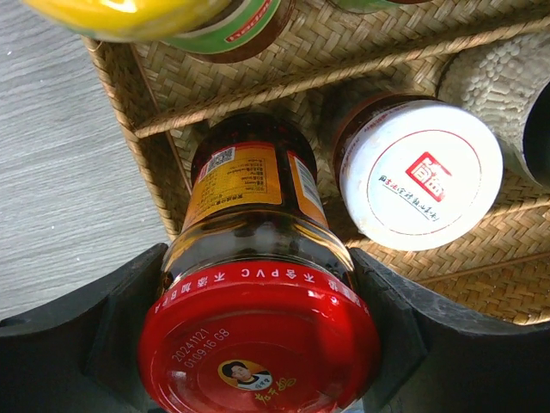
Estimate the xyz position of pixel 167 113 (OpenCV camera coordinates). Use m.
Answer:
(-0.060, -0.052, 0.205)

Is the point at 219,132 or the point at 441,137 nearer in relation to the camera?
the point at 441,137

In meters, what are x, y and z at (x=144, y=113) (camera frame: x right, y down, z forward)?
(-0.070, -0.050, 0.197)

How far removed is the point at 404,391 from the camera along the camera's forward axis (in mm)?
87

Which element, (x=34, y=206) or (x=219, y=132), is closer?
(x=219, y=132)

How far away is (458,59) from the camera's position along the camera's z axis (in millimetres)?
210

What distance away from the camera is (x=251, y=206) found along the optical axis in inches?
4.54

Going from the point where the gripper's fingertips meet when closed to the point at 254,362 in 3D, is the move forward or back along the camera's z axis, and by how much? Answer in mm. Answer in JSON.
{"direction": "back", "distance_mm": 59}

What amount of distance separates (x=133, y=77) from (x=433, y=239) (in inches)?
6.72

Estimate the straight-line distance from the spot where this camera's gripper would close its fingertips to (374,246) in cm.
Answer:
14.6

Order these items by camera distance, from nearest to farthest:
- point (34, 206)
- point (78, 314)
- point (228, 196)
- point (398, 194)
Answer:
1. point (78, 314)
2. point (228, 196)
3. point (398, 194)
4. point (34, 206)

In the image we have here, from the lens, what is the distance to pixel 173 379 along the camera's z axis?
0.091 m

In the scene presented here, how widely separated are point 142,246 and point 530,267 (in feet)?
0.919

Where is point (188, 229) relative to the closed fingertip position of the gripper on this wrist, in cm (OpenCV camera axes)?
(-2.0, -1.2, -3.3)

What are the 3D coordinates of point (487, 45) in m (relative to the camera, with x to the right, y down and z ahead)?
(0.108, -0.082, 0.191)

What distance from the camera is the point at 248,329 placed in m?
0.085

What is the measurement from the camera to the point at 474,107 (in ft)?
0.609

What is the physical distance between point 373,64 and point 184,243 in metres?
0.113

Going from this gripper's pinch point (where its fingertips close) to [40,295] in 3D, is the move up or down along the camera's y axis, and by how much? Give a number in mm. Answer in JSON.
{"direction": "down", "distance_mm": 53}

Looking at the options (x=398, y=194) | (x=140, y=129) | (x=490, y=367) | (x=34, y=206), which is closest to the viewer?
(x=490, y=367)

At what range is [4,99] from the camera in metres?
0.224

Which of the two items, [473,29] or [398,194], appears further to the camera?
[473,29]

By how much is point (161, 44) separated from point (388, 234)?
16.3 centimetres

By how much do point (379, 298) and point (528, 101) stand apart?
0.104 meters

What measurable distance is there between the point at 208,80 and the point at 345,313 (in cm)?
17.6

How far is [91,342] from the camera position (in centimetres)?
7.9

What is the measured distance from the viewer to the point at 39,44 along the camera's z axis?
0.211 metres
